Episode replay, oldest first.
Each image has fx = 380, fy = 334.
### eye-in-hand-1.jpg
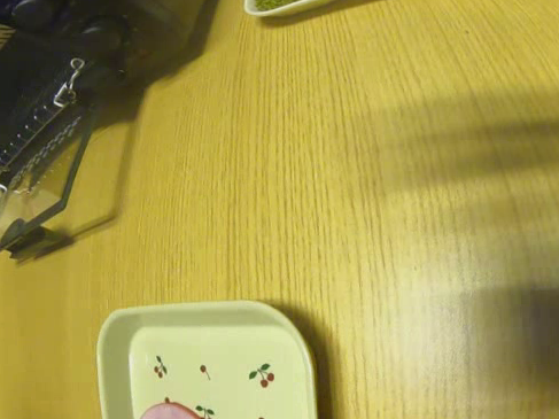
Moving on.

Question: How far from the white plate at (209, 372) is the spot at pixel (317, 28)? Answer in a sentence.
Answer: The straight-line distance between the spot at pixel (317, 28) and the white plate at (209, 372) is 23.2 centimetres.

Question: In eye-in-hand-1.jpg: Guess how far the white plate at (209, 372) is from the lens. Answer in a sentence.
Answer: The camera's distance to the white plate at (209, 372) comes out to 16.2 centimetres.

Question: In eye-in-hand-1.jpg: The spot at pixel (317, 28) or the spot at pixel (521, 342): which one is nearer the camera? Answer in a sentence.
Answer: The nearer to the camera, of the spot at pixel (317, 28) and the spot at pixel (521, 342), is the spot at pixel (521, 342).

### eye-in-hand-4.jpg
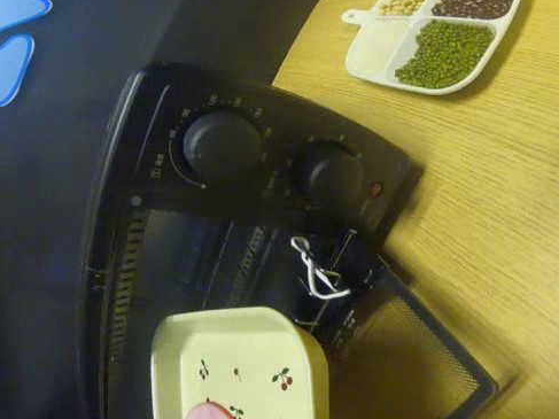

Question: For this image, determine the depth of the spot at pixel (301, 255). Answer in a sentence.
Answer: Looking through the camera, the spot at pixel (301, 255) is about 22.8 centimetres away.

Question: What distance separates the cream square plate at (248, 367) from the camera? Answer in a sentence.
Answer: Seen from the camera, the cream square plate at (248, 367) lies at a depth of 16.6 centimetres.

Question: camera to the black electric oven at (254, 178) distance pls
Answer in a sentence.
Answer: From where the picture was taken, the black electric oven at (254, 178) is about 18.7 centimetres away.

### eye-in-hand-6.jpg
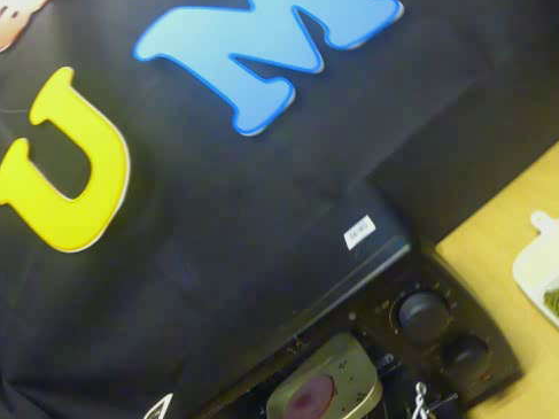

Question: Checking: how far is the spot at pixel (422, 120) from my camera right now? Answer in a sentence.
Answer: The spot at pixel (422, 120) has a depth from the camera of 49.6 centimetres.

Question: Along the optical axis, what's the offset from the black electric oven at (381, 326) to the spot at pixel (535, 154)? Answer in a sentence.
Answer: The distance from the camera to the spot at pixel (535, 154) exceeds that to the black electric oven at (381, 326) by 24.4 centimetres.

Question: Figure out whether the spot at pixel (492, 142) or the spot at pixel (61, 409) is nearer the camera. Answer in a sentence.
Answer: Of the spot at pixel (492, 142) and the spot at pixel (61, 409), the one nearer the lens is the spot at pixel (492, 142).

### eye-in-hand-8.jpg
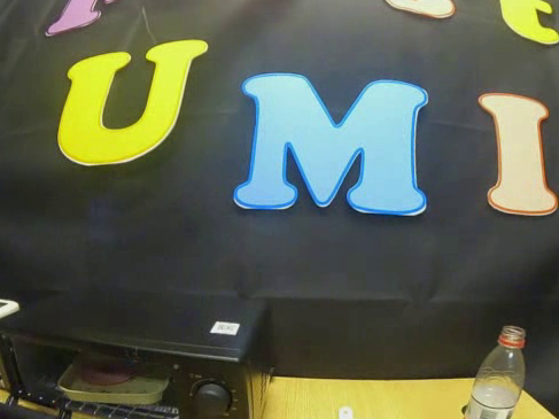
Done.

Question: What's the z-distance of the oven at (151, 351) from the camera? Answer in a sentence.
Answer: From the lens, the oven at (151, 351) is about 31.1 centimetres away.

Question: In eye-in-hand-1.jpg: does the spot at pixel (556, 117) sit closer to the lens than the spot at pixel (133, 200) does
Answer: yes

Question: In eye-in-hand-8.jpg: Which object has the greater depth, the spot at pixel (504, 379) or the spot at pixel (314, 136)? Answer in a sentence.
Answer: When the spot at pixel (504, 379) and the spot at pixel (314, 136) are compared by camera distance, the farther is the spot at pixel (314, 136).

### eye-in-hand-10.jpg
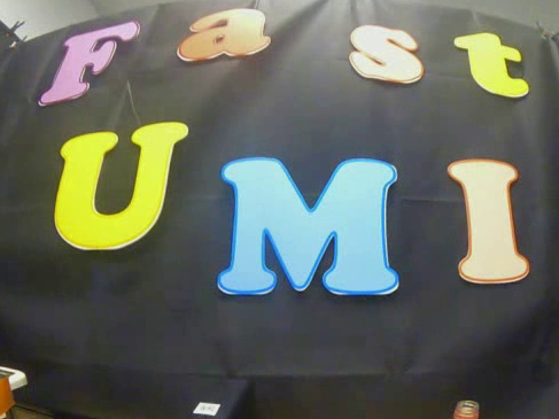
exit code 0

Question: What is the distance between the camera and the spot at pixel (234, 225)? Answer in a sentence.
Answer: The image puts the spot at pixel (234, 225) at a depth of 70.5 centimetres.

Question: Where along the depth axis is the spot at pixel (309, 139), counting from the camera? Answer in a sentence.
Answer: The spot at pixel (309, 139) has a depth from the camera of 76.0 centimetres.

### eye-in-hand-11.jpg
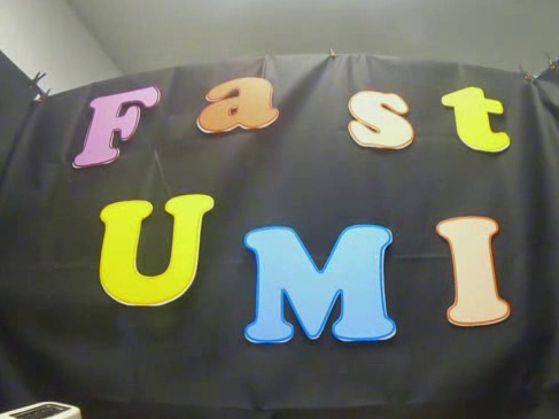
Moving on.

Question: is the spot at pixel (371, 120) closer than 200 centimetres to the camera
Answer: yes

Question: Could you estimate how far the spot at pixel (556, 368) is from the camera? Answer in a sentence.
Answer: From the viewpoint of this photo, the spot at pixel (556, 368) is 63.1 centimetres away.

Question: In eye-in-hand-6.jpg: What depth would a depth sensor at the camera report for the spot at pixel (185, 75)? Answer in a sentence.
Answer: The distance from the camera to the spot at pixel (185, 75) is 52.4 centimetres.

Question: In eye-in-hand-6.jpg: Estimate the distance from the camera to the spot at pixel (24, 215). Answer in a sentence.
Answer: As far as I can tell, the spot at pixel (24, 215) is 60.7 centimetres from the camera.

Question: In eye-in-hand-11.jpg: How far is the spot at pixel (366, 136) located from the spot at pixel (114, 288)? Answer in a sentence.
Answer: The spot at pixel (366, 136) and the spot at pixel (114, 288) are 80.9 centimetres apart.

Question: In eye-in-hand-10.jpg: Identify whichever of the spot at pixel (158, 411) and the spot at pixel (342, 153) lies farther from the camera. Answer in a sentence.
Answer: Between the spot at pixel (158, 411) and the spot at pixel (342, 153), the one lying at greater depth is the spot at pixel (342, 153).

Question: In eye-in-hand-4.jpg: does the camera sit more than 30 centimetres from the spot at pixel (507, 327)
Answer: no

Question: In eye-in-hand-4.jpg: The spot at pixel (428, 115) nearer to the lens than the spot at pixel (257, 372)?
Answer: no

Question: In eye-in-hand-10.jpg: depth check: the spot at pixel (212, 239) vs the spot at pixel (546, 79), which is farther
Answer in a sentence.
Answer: Of the spot at pixel (212, 239) and the spot at pixel (546, 79), the camera is farther from the spot at pixel (546, 79).

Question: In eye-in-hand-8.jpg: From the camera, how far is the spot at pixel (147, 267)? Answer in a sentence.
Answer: The distance from the camera to the spot at pixel (147, 267) is 64.4 centimetres.

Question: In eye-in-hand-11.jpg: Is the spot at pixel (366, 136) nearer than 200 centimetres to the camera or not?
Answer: yes

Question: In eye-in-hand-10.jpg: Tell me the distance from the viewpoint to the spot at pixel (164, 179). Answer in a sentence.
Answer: The camera is separated from the spot at pixel (164, 179) by 74.4 centimetres.

